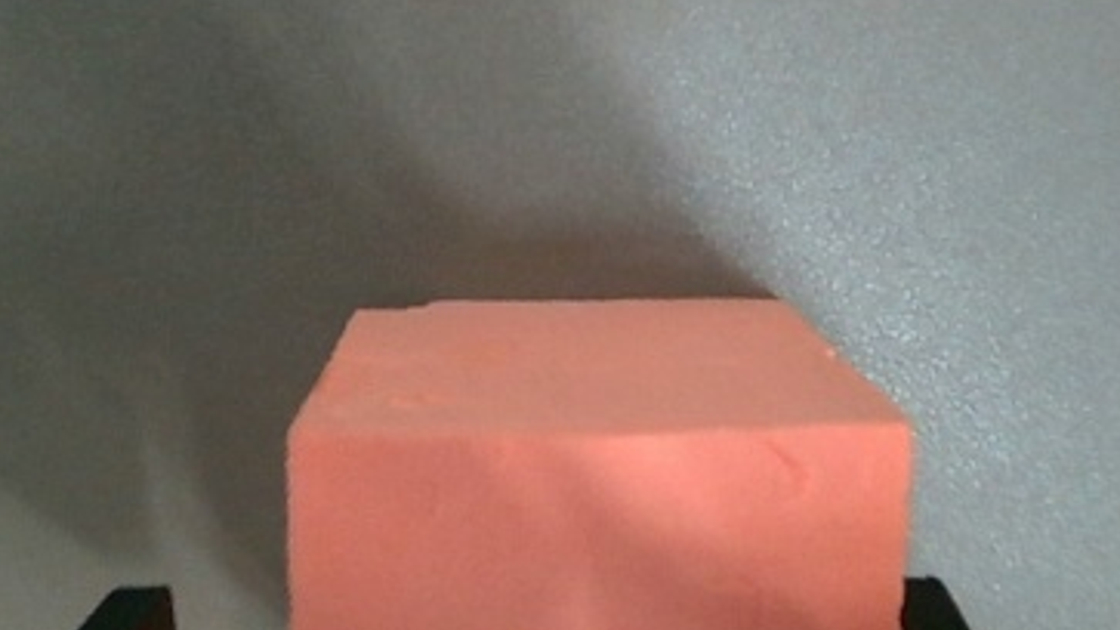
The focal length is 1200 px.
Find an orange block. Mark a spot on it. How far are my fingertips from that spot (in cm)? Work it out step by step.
Where the fingertips would meet: at (533, 597), depth ≈ 16.4 cm
Orange block: at (600, 529), depth ≈ 11.3 cm
Forward = object depth - fingertip depth = 11.3 - 16.4 = -5.1 cm
Right of the fingertips ≈ 1.0 cm
Down from the fingertips ≈ -2.5 cm
Straight-line distance = sqrt(forward^2 + right^2 + down^2) = sqrt((-5.1)^2 + 1.0^2 + (-2.5)^2) = 5.8 cm
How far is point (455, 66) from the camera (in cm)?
16.8
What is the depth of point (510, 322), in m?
0.16
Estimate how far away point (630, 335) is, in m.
0.15
